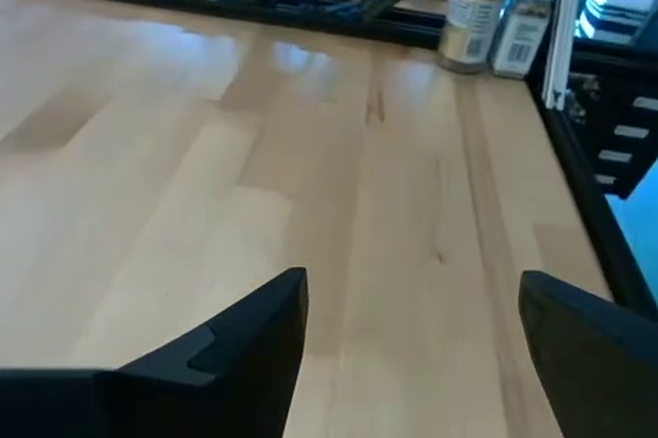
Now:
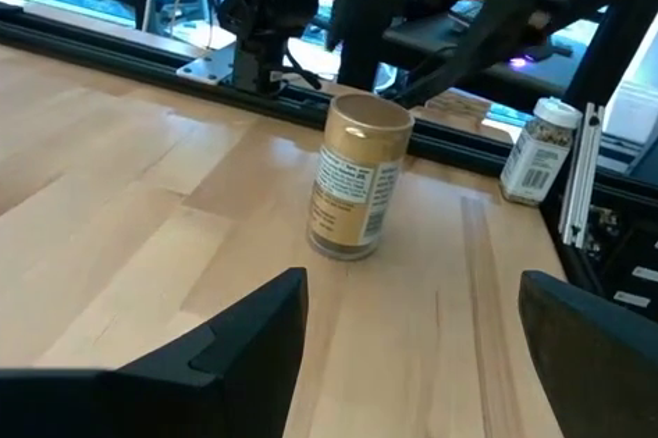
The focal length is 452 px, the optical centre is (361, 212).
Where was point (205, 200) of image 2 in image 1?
[233, 104]
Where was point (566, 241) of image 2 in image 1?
[549, 106]
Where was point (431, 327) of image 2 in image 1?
[434, 181]
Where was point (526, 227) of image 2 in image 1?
[512, 98]
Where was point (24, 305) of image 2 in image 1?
[120, 193]
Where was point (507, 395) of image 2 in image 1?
[495, 223]
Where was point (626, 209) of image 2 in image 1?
[606, 73]
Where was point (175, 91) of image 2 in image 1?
[180, 10]
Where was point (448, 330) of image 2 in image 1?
[447, 182]
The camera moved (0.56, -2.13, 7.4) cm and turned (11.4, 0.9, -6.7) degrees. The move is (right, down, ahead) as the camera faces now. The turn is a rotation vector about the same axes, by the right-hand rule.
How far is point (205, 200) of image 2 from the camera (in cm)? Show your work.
Match in image 1: (233, 104)
Lens distortion: small
Without the rotation = (233, 104) rotated by (-11.4, -0.9, 6.7) degrees = (237, 181)
Disparity in x = 237 − 205 = 32 px
Pixels from centre = 237 − 361 = -124 px
Depth = (focal length × move right − pixels from centre × move ahead) / disparity = (452 × 0.56 − (-124) × 7.4) / 32 = (253.12 − (-917.6)) / 32 = 1170.72 / 32 = 36.6 cm
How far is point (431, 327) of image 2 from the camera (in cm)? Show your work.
Match in image 1: (434, 181)
Lens distortion: small
Without the rotation = (434, 181) rotated by (-11.4, -0.9, 6.7) degrees = (425, 279)
Disparity in y = 279 − 327 = -48 px
Pixels from centre = 279 − 212 = 67 px
Depth = (focal length × move down − pixels from centre × move ahead) / disparity = (452 × (-2.13) − 67 × 7.4) / (-48) = (-962.76 − 495.8) / (-48) = -1458.56 / (-48) = 30.4 cm
